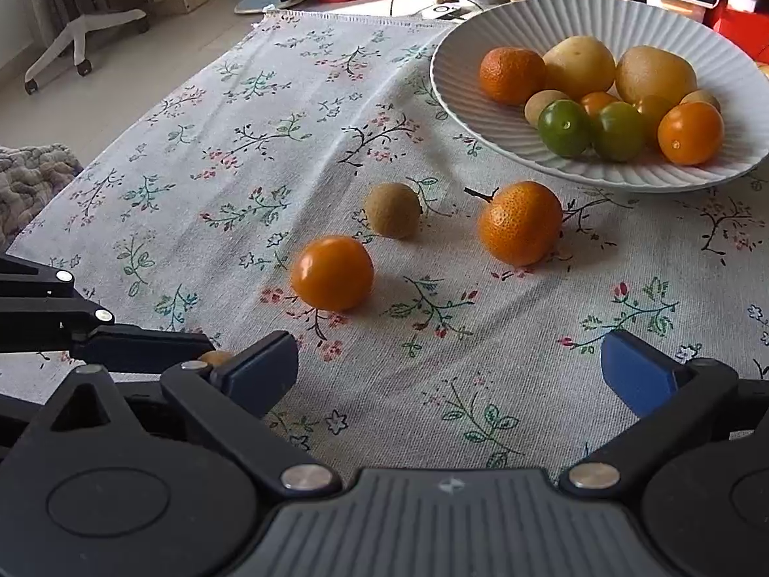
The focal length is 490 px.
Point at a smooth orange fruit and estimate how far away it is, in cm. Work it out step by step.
Pixel: (331, 274)
Edge pixels: (290, 273), (373, 273)
Size in the image = 373 - 290 = 83 px
True size ≈ 3.5 cm
Depth = focal length * true size / size in the image = 490 * 3.5 / 83 = 20.7 cm
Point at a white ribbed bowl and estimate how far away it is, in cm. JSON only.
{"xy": [535, 23], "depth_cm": 32.3}
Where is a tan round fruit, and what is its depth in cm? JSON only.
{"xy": [578, 65], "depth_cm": 25.6}
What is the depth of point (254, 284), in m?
0.218
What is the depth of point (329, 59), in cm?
35.7
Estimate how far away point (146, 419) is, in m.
0.069
